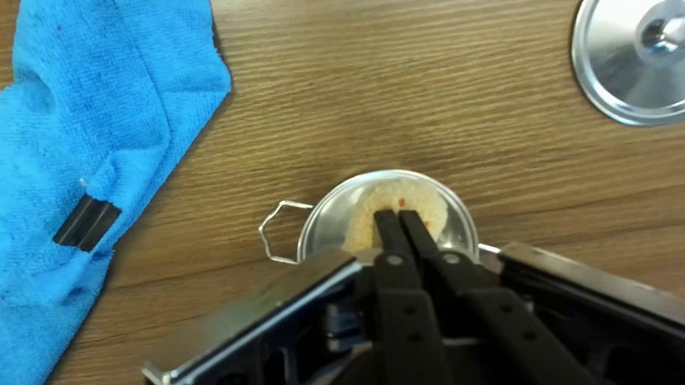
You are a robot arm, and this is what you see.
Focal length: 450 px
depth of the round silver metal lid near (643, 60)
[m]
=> ~0.259 m.
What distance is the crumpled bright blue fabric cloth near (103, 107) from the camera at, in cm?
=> ~23.6 cm.
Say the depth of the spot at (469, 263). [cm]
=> ~12.4 cm.
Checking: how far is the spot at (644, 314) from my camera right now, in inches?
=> ~3.8 in.
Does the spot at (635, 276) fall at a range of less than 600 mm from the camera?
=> Yes.
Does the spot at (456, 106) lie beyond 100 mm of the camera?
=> Yes.
